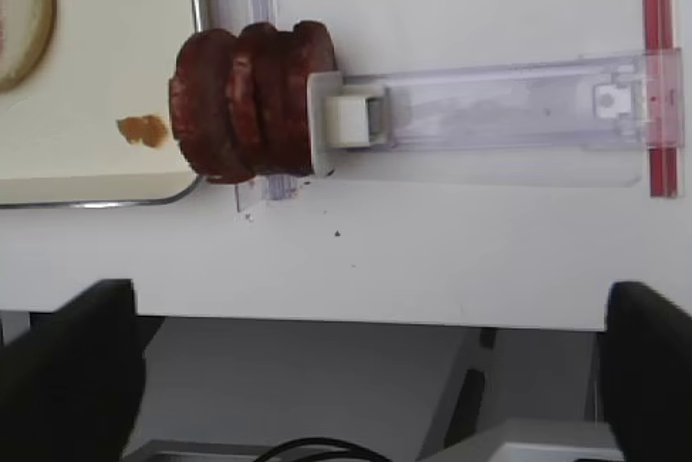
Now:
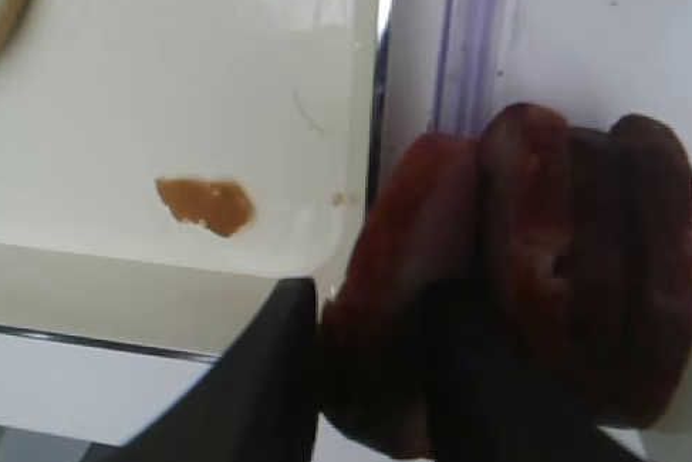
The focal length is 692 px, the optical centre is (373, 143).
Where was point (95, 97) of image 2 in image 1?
[84, 78]
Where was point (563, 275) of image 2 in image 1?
[247, 70]
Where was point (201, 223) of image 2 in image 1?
[140, 141]
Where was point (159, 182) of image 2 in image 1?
[118, 121]
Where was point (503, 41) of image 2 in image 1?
[274, 13]
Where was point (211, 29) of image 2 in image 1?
[136, 31]
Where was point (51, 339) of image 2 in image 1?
[59, 204]
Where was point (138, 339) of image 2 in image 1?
[102, 197]
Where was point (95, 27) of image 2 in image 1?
[82, 40]
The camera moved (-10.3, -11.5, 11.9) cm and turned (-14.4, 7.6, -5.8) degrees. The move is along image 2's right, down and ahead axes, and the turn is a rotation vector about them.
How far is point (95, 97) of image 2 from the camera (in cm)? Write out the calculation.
Match in image 1: (84, 78)
Lens distortion: small
Corrected for the turn = (84, 78) rotated by (14.4, -7.6, 5.8) degrees = (-36, -156)
Shift in y = -156 − 97 = -253 px
Pixels from centre = -156 − 143 = -299 px
Depth = (focal length × move down − pixels from centre × move ahead) / shift = (692 × (-11.5) − (-299) × 11.9) / (-253) = (-7958 − (-3558.1)) / (-253) = -4399.9 / (-253) = 17.4 cm
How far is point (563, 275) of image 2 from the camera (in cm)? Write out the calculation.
Match in image 1: (247, 70)
Lens distortion: small
Corrected for the turn = (247, 70) rotated by (14.4, -7.6, 5.8) degrees = (156, -140)
Shift in y = -140 − 275 = -415 px
Pixels from centre = -140 − 143 = -283 px
Depth = (focal length × move down − pixels from centre × move ahead) / shift = (692 × (-11.5) − (-283) × 11.9) / (-415) = (-7958 − (-3367.7)) / (-415) = -4590.3 / (-415) = 11.1 cm
